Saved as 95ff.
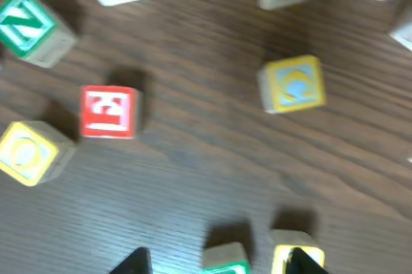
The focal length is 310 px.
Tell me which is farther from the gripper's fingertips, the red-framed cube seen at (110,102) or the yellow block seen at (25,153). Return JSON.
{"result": "yellow block"}

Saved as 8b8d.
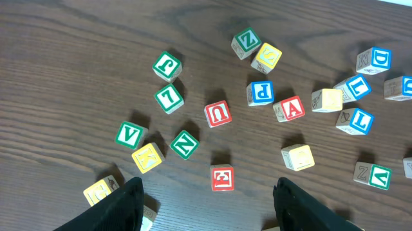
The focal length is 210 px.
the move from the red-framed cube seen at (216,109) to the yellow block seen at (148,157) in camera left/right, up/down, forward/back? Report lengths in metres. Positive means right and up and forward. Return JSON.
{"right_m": -0.090, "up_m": -0.063, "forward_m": -0.012}

